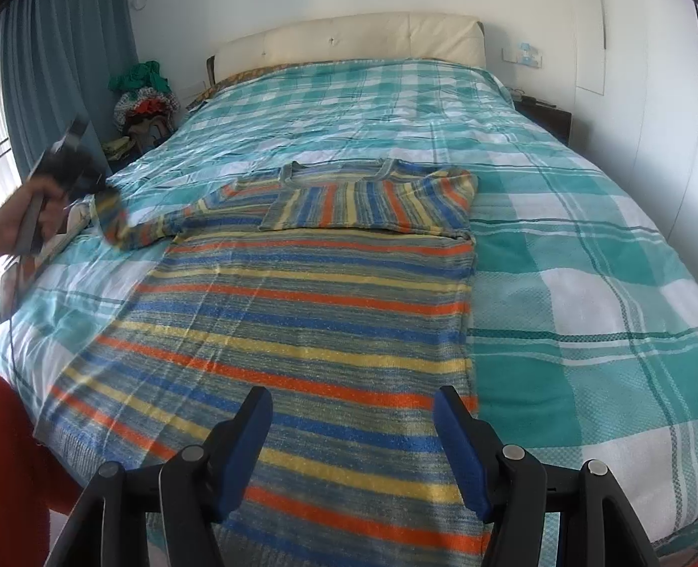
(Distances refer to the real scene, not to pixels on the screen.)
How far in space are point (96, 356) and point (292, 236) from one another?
0.820 ft

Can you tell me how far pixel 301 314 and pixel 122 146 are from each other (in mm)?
2385

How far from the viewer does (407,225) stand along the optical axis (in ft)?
1.05

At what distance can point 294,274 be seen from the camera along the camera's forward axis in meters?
0.28

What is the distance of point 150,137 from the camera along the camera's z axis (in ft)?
5.99

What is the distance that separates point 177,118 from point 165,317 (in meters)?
2.49

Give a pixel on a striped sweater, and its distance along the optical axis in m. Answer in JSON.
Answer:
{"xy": [296, 318], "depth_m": 0.234}

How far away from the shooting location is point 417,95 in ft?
3.56

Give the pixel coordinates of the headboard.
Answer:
(350, 42)

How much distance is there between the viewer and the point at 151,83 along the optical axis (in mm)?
1663

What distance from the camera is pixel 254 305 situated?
252 millimetres

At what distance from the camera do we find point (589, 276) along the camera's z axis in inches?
9.01

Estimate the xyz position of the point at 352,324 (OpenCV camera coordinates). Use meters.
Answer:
(0.003, 0.029, 0.223)

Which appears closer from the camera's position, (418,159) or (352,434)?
(352,434)

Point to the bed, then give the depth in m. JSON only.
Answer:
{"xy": [596, 277], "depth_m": 0.227}

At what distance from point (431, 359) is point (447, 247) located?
0.425 ft

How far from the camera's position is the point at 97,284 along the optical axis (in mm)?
342

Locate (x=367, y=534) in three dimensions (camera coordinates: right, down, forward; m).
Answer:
(0.009, 0.125, 0.116)

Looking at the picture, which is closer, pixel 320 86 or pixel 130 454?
pixel 130 454

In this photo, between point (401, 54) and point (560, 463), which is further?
point (401, 54)
